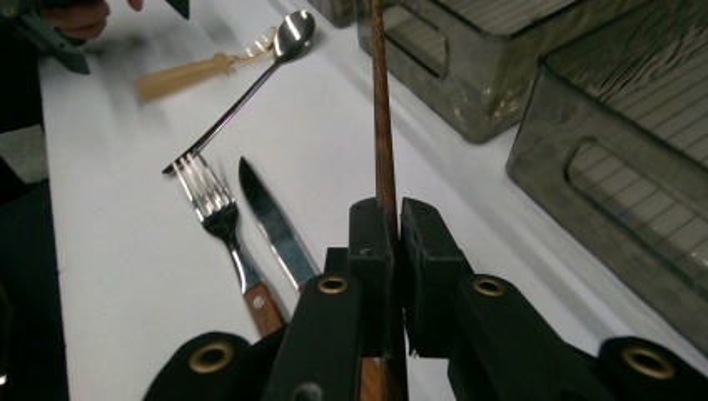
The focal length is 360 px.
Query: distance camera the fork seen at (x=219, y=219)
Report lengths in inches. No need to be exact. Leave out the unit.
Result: 9
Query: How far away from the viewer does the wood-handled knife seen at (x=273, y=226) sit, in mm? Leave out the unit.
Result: 215
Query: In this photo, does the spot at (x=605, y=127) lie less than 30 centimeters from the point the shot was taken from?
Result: Yes.
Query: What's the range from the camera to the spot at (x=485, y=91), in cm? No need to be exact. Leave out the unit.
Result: 20
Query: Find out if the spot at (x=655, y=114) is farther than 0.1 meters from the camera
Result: Yes.
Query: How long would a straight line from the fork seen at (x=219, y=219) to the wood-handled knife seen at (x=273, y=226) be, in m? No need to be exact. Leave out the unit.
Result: 0.04
